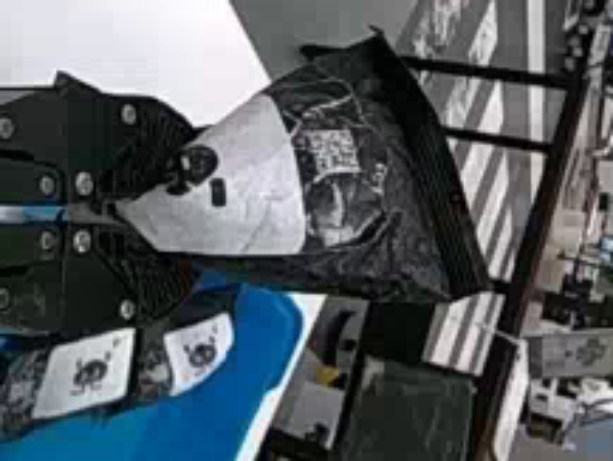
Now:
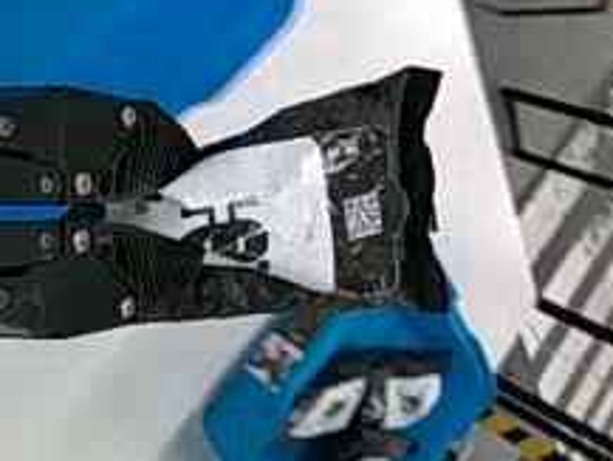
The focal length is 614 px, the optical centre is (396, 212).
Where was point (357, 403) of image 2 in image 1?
[127, 364]
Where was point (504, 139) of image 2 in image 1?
hidden
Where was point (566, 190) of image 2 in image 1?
hidden
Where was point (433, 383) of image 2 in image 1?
[223, 322]
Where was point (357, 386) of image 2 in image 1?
[112, 340]
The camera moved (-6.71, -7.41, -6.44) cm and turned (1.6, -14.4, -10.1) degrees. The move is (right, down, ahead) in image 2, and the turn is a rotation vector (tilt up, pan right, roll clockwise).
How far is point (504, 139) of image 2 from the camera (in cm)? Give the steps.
In image 1: hidden, so can't triangulate
Depth ≈ 228.5 cm
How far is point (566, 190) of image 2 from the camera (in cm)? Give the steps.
In image 1: hidden, so can't triangulate
Depth ≈ 290.5 cm
